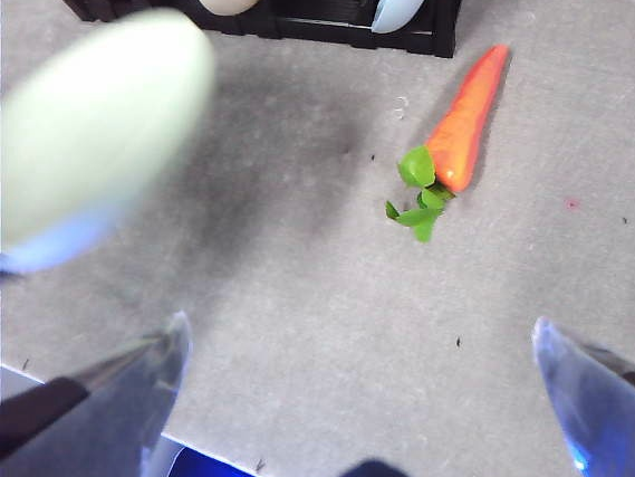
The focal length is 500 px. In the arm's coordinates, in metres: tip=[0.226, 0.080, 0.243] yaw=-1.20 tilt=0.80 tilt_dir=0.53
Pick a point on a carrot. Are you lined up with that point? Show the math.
Carrot: at (469, 118)
Where the gripper would land if lowered straight down: (414, 409)
Error right in the picture ≈ 0.049 m
Error up in the picture ≈ 0.205 m
Picture right, in the arm's axes = (cos(yaw), sin(yaw)) = (cos(-1.20), sin(-1.20)) = (0.362, -0.932)
Picture up, in the arm's axes = (-sin(yaw), cos(yaw)) = (0.932, 0.362)
Move = error right × picture right + error up × picture up = 0.049 × (0.362, -0.932) + 0.205 × (0.932, 0.362) = (0.209, 0.029) m
New position = tip + move = (0.226, 0.080) + (0.209, 0.029) = (0.435, 0.109) m
Distance to move = √(0.209² + 0.029²) = 0.211 m
Lined up (within 0.02 m)? 0.211 ≥ 0.02, so no
